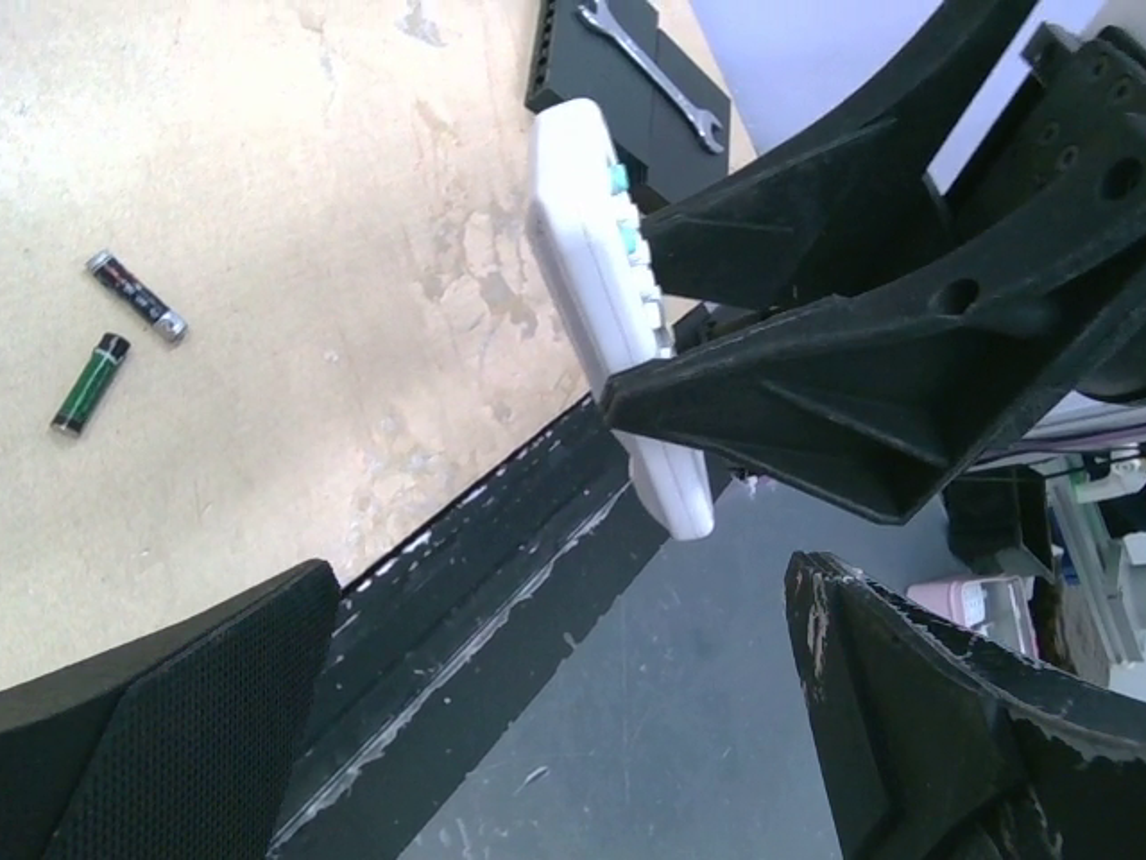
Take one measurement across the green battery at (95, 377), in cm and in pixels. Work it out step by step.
Real size ≈ 4.2 cm
Endpoints: (64, 430), (119, 338)
Size in pixels = sqrt((119 - 64)^2 + (430 - 338)^2) = 107 px
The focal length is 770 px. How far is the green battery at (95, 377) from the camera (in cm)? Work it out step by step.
Depth = focal length * real size / size in pixels = 770 * 4.2 / 107 = 30.2 cm
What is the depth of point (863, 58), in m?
0.71
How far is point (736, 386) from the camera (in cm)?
17.7
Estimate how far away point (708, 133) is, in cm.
63.6
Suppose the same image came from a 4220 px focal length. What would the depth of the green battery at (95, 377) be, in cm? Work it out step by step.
Depth = focal length * real size / size in pixels = 4220 * 4.2 / 107 = 165.6 cm
